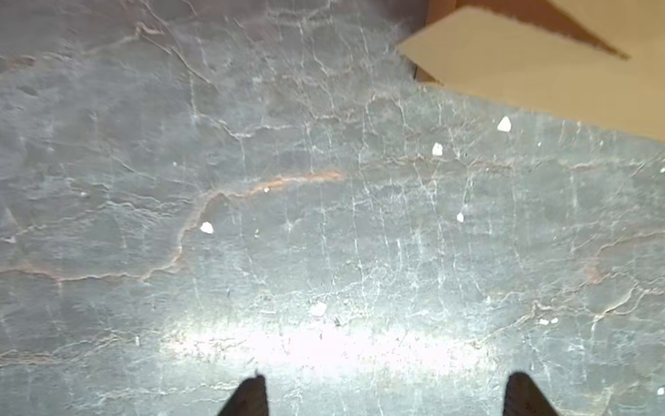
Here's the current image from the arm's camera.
Where along the depth axis is the spot at (412, 29), counting from the camera? Use a full sentence.
The range from the camera to the spot at (412, 29) is 28.0 centimetres.
In this image, is the spot at (183, 46) over 60 centimetres away from the camera? Yes or no?
No
From where this photo was taken, how far away is the spot at (322, 124)? Use a full sentence.
The distance from the camera to the spot at (322, 124) comes out to 28.3 centimetres.
Find the distance between the spot at (343, 324) and the camera. Tell me briefly.
The spot at (343, 324) is at a depth of 30.4 centimetres.
Estimate how far from the lens the spot at (394, 338) is. Use a full sentence.
The spot at (394, 338) lies at roughly 30.9 centimetres from the camera.
what depth is the spot at (12, 348) at
Use a full sentence.
The picture puts the spot at (12, 348) at a depth of 28.5 centimetres.
From the camera, how far is the spot at (661, 204)? Use a full sentence.
The camera is separated from the spot at (661, 204) by 31.7 centimetres.
